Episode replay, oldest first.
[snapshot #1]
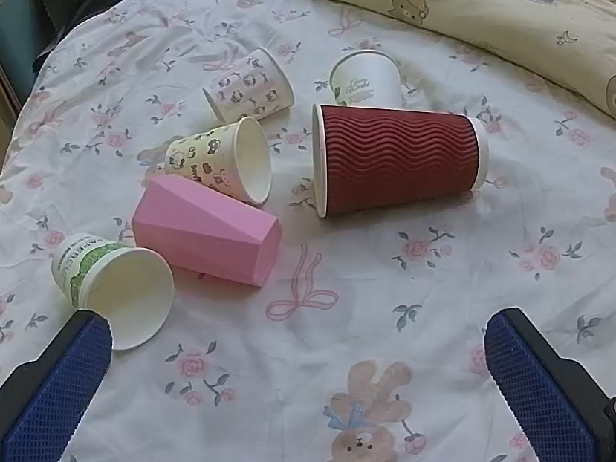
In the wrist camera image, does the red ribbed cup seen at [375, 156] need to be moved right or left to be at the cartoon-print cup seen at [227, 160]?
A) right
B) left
B
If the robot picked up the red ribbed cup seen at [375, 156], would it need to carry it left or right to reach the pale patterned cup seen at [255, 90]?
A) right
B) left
B
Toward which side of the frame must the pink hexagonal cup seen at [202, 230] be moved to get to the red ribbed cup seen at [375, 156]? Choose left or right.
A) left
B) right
B
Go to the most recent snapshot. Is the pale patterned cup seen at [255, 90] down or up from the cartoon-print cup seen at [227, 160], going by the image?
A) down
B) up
B
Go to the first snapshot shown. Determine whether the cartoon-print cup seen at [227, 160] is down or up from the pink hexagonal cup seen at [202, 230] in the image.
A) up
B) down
A
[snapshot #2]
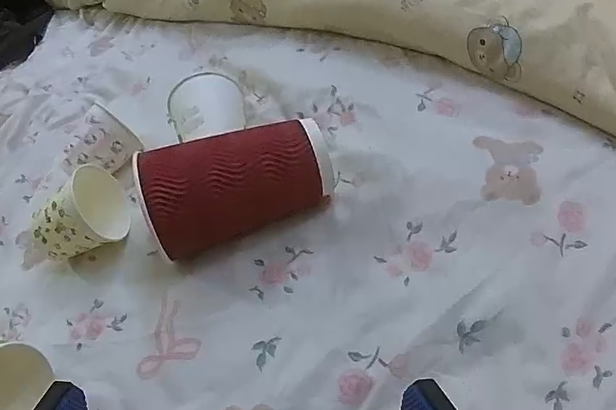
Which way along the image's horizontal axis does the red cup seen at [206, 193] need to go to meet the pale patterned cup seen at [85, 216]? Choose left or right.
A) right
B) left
B
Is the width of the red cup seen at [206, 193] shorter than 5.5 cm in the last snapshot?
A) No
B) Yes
A
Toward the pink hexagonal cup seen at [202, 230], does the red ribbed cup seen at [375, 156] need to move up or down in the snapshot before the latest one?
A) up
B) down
B
